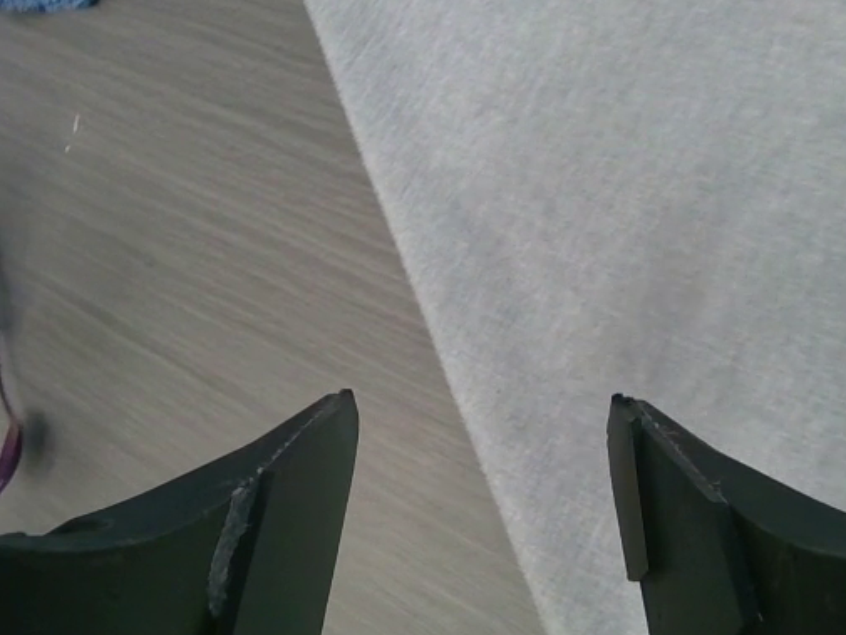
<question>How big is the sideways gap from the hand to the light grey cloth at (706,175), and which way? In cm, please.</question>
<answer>Right: 9.7 centimeters.</answer>
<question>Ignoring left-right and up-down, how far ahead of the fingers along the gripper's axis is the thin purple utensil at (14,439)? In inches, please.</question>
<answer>5.4 inches.</answer>
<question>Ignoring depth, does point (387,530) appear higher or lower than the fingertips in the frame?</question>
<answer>Lower.</answer>
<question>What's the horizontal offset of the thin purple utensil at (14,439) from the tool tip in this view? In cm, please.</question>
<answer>Left: 31.3 centimeters.</answer>
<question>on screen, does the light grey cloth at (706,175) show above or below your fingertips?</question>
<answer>Above.</answer>
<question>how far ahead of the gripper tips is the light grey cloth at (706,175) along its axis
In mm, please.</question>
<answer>162 millimeters.</answer>
